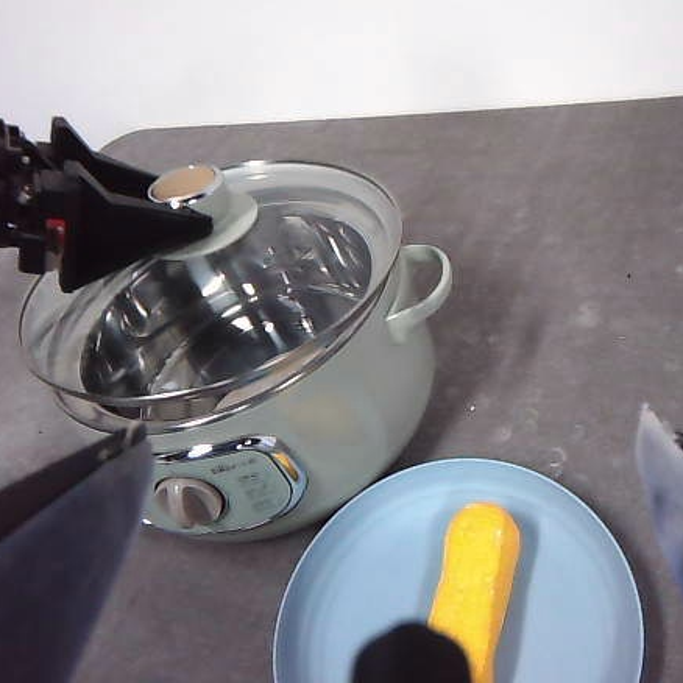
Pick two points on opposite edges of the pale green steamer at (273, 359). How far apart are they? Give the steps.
Actual size ≈ 18.9 cm
Edge pixels: (192, 246), (364, 485)
Apparent size = √((364 - 192)² + (485 - 246)²) = 294 px
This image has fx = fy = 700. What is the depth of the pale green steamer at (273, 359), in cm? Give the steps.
Depth = focal length × actual size / apparent size = 700 × 18.9 / 294 = 45.0 cm
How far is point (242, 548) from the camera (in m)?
0.47
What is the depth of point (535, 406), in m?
0.50
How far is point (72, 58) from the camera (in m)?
0.99
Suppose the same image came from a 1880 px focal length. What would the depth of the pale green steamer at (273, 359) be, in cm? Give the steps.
Depth = focal length × actual size / apparent size = 1880 × 18.9 / 294 = 120.9 cm
